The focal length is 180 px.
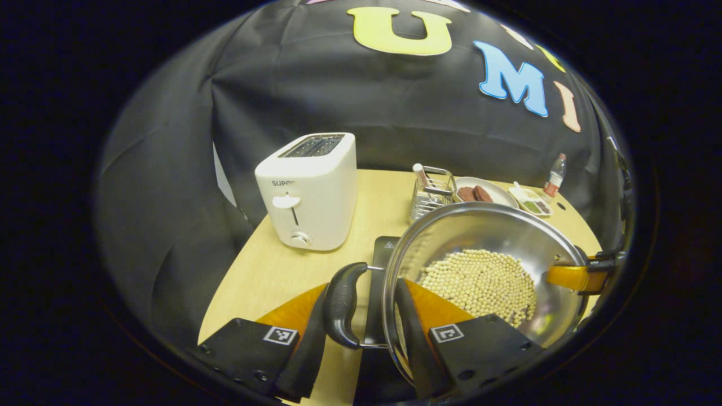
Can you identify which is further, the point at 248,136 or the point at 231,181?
the point at 231,181

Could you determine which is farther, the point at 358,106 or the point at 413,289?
the point at 358,106

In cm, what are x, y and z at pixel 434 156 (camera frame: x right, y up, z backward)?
(24.3, 19.3, -55.9)

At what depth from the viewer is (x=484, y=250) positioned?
0.207 meters

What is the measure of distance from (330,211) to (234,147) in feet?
1.772

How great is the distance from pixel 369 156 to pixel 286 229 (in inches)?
16.34

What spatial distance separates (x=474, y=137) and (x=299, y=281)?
0.673 metres

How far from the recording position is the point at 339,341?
0.076m

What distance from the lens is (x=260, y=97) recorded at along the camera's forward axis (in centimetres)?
41.5

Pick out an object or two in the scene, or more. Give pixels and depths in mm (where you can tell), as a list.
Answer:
- black induction cooktop (385,251): 263 mm
- white toaster (307,192): 232 mm
- steel pot (485,237): 211 mm
- wire rack (431,192)

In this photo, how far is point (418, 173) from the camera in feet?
0.906

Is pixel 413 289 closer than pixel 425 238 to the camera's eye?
Yes

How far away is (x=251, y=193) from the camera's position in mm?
642

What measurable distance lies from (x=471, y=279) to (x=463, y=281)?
0.012m

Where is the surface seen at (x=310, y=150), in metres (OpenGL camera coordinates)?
(-0.093, 0.113, -0.297)

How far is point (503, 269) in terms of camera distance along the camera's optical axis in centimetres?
17.4

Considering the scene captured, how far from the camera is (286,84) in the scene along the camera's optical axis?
1.319 ft

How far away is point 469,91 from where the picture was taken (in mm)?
384
